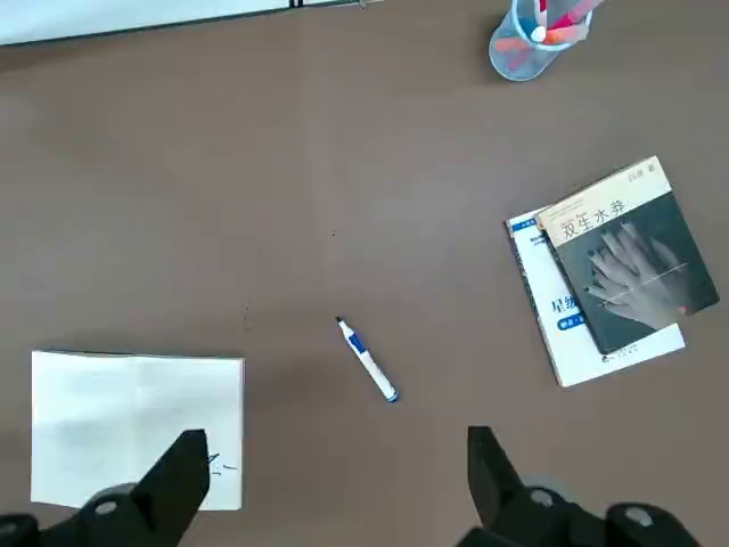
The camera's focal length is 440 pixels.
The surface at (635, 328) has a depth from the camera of 0.58 m.
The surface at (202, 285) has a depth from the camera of 0.60 m.
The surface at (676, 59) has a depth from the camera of 0.58 m.
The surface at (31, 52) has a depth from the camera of 0.59 m.
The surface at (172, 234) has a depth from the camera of 0.60 m.
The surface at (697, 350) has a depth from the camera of 0.60 m.
